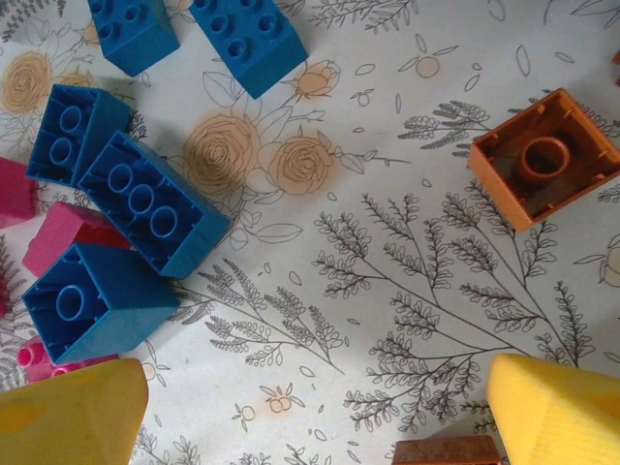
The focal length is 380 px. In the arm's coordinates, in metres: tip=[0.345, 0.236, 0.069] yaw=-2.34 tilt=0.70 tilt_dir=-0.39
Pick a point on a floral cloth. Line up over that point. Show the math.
Floral cloth: at (336, 333)
Spot straight below the gripper: (358, 353)
Error right in the image ≈ -0.008 m
Error up in the image ≈ 0.007 m
Image right, in the arm's axes = (cos(yaw), sin(yaw)) = (cos(-2.34), sin(-2.34)) = (-0.696, -0.718)
Image up, in the arm's axes = (-sin(yaw), cos(yaw)) = (0.718, -0.696)
Move = error right × image right + error up × image up = -0.008 × (-0.696, -0.718) + 0.007 × (0.718, -0.696) = (0.011, 0.001) m
New position = tip + move = (0.345, 0.236) + (0.011, 0.001) = (0.356, 0.237) m
Distance to move = √(0.011² + 0.001²) = 0.011 m
Already lined up (within 0.02 m)? 0.011 < 0.02, so yes
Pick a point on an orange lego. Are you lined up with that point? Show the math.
Orange lego: at (547, 155)
Spot straight below the gripper: (358, 353)
Error right in the image ≈ 0.068 m
Error up in the image ≈ 0.064 m
Image right, in the arm's axes = (cos(yaw), sin(yaw)) = (cos(-2.34), sin(-2.34)) = (-0.696, -0.718)
Image up, in the arm's axes = (-sin(yaw), cos(yaw)) = (0.718, -0.696)
Move = error right × image right + error up × image up = 0.068 × (-0.696, -0.718) + 0.064 × (0.718, -0.696) = (-0.001, -0.093) m
New position = tip + move = (0.345, 0.236) + (-0.001, -0.093) = (0.344, 0.143) m
Distance to move = √((-0.001)² + (-0.093)²) = 0.093 m
Lined up (within 0.02 m)? 0.093 ≥ 0.02, so no
